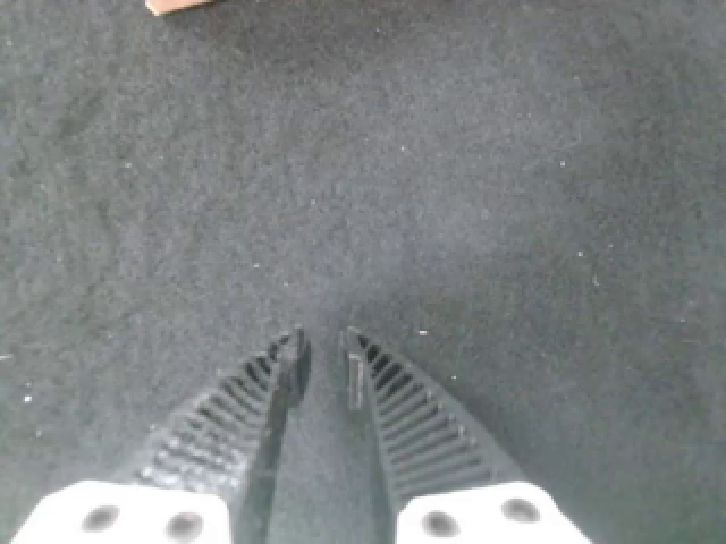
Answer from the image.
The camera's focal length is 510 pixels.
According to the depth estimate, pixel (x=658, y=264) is 0.15 metres from the camera.
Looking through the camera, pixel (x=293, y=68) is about 0.16 metres away.
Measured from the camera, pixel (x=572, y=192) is 0.16 metres away.
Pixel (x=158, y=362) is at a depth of 0.15 metres.
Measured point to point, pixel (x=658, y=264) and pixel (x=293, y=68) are 0.13 metres apart.
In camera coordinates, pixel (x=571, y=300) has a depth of 0.15 metres.
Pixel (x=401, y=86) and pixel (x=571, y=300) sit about 0.08 metres from each other.
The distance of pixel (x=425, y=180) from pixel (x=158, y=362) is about 0.10 metres.
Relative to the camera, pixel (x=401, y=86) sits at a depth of 0.16 metres.
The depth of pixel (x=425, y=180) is 0.16 metres.
